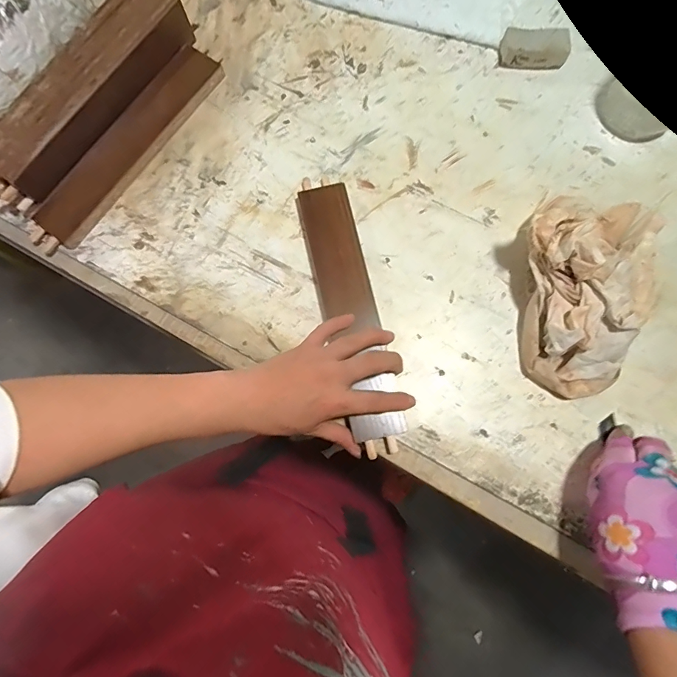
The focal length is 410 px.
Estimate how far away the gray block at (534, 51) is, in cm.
45.4
